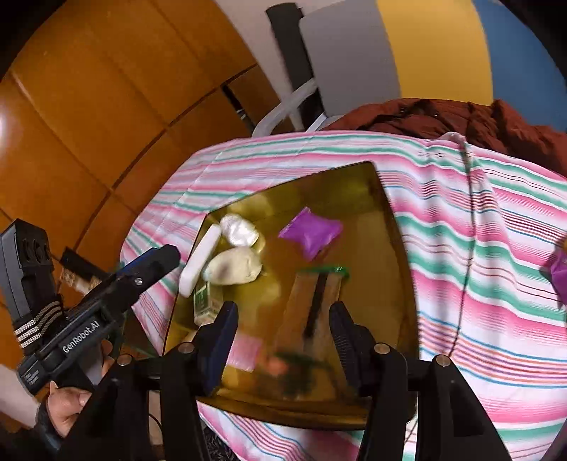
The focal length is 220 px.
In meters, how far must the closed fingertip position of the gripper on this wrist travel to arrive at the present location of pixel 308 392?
0.12

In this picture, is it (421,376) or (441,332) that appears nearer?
(421,376)

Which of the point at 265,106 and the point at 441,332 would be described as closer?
the point at 441,332

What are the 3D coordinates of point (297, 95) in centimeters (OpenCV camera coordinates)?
(6.2, -61.9, 73.0)

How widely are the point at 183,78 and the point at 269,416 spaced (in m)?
1.24

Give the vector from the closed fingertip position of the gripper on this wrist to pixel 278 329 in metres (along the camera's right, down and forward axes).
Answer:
(-0.005, 0.055, 0.106)

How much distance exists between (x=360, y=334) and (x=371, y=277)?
14.8 cm

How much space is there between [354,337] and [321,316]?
0.13 m

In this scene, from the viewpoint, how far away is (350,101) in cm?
75.1

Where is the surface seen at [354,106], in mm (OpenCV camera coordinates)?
(312, -608, 760)

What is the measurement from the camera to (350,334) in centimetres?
8.6

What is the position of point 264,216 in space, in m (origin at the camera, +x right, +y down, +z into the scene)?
(-0.029, -0.050, 0.350)

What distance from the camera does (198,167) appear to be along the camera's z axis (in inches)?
26.08

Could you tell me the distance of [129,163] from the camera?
0.70m

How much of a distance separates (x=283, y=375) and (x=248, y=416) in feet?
0.23

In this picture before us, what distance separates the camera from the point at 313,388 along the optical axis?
7.19 inches

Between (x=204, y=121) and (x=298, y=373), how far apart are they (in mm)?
1135

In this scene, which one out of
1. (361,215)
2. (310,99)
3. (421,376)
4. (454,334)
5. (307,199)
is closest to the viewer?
(421,376)

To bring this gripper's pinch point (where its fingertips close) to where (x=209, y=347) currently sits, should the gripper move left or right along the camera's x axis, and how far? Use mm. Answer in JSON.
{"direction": "left", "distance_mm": 30}

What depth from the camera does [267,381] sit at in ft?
0.68

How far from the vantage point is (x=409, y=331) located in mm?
163

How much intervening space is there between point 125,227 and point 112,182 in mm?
203

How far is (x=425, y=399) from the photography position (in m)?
0.05

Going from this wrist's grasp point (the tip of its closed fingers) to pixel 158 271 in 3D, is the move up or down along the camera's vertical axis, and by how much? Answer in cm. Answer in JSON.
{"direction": "up", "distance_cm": 2.0}

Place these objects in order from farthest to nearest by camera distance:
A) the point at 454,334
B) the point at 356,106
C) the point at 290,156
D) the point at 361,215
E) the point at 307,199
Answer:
1. the point at 356,106
2. the point at 290,156
3. the point at 307,199
4. the point at 361,215
5. the point at 454,334

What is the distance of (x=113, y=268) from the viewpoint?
72.9 cm

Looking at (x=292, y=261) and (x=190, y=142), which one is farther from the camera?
(x=190, y=142)
